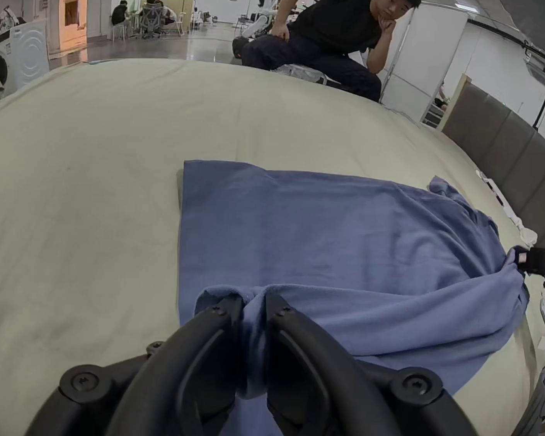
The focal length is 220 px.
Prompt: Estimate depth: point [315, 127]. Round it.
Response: Maybe 0.40 metres.

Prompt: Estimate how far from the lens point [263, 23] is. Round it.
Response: Looks like 2.48 metres.

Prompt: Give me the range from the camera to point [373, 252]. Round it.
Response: Roughly 0.22 metres.

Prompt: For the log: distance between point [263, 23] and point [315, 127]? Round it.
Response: My estimate is 3.48 metres.

